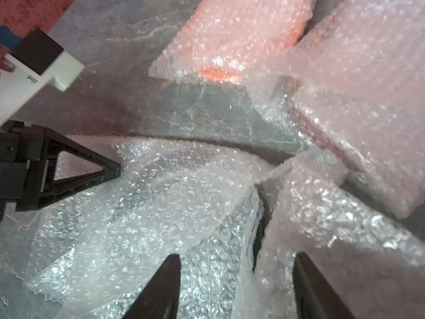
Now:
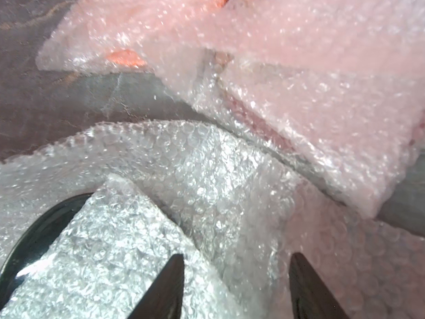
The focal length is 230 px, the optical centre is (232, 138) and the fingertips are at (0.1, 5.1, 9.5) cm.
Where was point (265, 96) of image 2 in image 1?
[327, 116]
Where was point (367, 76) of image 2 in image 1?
[411, 111]
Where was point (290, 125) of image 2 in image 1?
[346, 139]
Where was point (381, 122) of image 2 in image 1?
[420, 146]
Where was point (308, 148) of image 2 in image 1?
[358, 157]
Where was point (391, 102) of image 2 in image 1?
out of view
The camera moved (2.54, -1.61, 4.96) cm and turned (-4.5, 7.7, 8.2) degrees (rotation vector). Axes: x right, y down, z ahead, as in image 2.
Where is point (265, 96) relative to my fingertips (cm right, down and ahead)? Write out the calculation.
In image 1: (327, 116)
Lens distortion: small
Without the rotation = (327, 116) rotated by (4.5, -7.7, -8.2) degrees = (288, 88)
Parallax in x = 288 - 265 = 23 px
Pixels from centre = 288 - 232 = 56 px
Depth = (focal length * move right - pixels from centre * move ahead) / parallax = (230 * 2.54 - 56 * 4.96) / 23 = (584.2 - 277.76) / 23 = 306.44 / 23 = 13.3 cm
Right of the camera ≈ 1.9 cm
Down from the camera ≈ -2.2 cm
Offset = (right, down, depth) - fingertips = (1.9, -2.2, 13.3) - (0.1, 5.1, 9.5) = (1.8, -7.3, 3.8) cm
If I closed now, would that point be between the fingertips? no
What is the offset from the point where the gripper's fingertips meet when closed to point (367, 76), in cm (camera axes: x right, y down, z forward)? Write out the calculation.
In image 1: (411, 111)
Lens distortion: small
Without the rotation = (411, 111) rotated by (4.5, -7.7, -8.2) degrees = (362, 74)
Parallax in x = 362 - 367 = -5 px, too small to triangulate
Depth by eye ≈ 12.5 cm
Right of the camera ≈ 7.3 cm
Down from the camera ≈ -3.1 cm
Offset = (right, down, depth) - fingertips = (7.3, -3.1, 12.5) - (0.1, 5.1, 9.5) = (7.2, -8.2, 3.0) cm
If I closed now, would that point be between the fingertips? no
